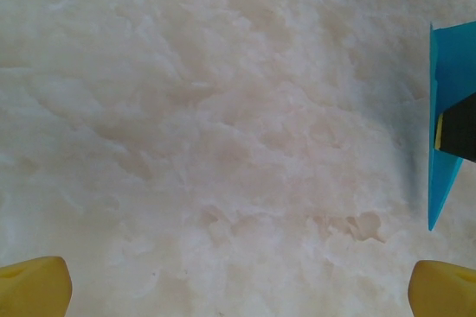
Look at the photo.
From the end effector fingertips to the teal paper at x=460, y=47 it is 313 mm.
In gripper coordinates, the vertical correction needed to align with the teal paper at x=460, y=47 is 24 mm up.
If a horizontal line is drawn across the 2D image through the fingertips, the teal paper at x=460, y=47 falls above it.
